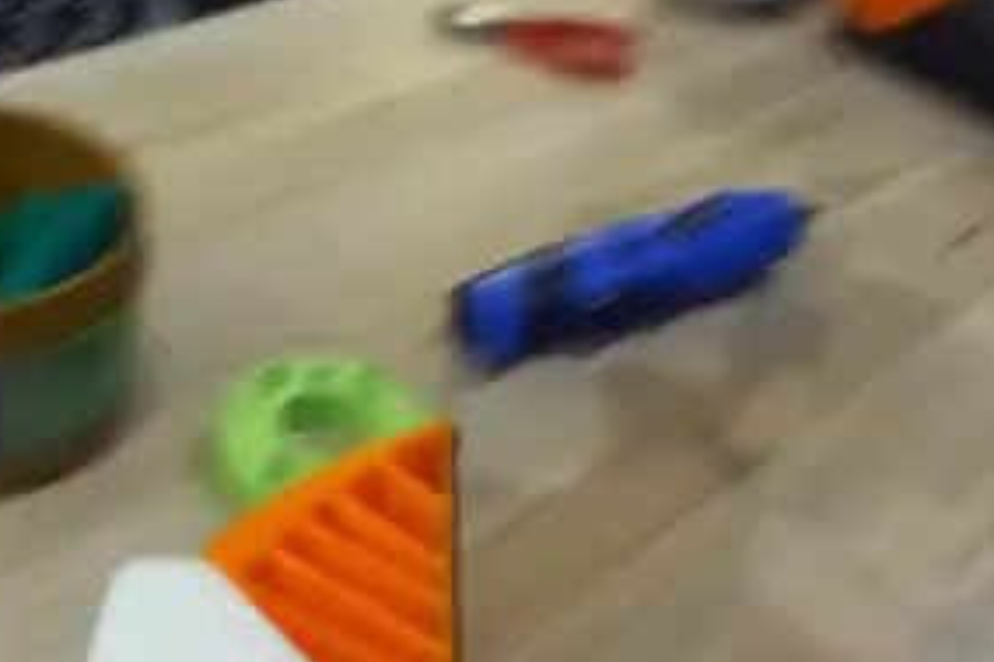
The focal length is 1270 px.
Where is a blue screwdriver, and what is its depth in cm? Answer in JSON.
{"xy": [628, 274], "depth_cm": 58.3}
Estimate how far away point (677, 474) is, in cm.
54.0
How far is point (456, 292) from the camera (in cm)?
56.4
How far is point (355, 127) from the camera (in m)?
0.718
